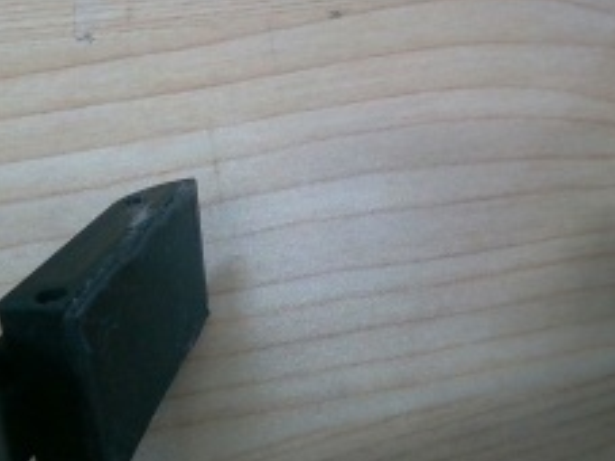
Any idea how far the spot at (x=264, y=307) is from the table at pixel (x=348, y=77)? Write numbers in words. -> five centimetres
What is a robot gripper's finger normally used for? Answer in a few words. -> Grasping and holding objects.
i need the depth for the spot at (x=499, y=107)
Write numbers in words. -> twelve centimetres
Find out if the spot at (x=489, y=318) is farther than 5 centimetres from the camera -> yes
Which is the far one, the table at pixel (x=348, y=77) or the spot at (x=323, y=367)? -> the table at pixel (x=348, y=77)
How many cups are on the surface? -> There are no cups on the surface.
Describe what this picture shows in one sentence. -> A dark, blocky gripper part reaches in from the lower left over a pale wood-grain surface with nothing else resting on it.
